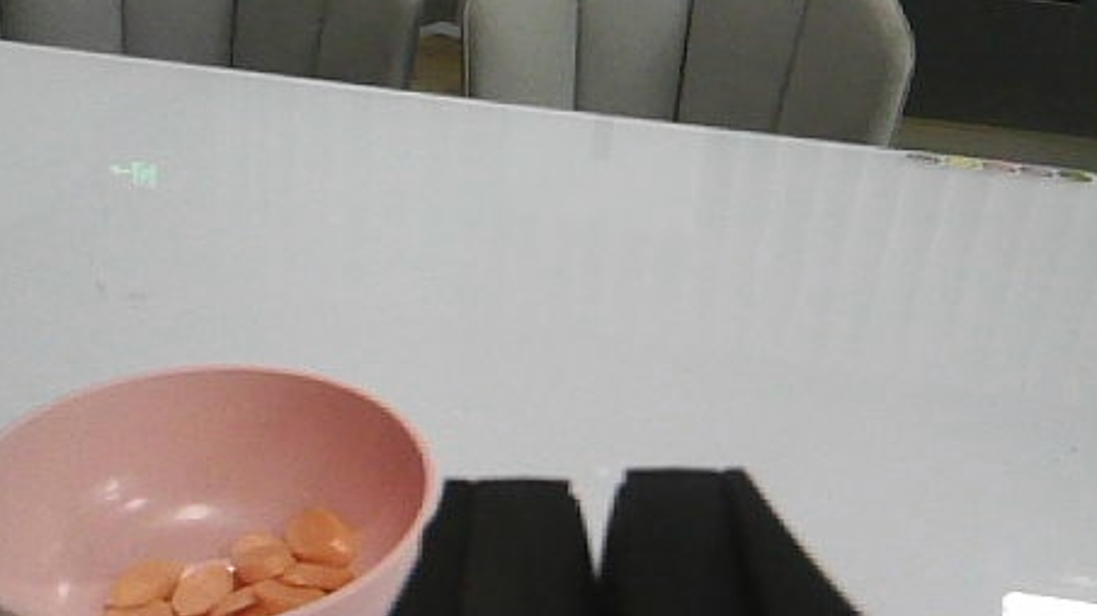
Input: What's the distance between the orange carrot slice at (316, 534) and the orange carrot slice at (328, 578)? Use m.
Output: approx. 0.022m
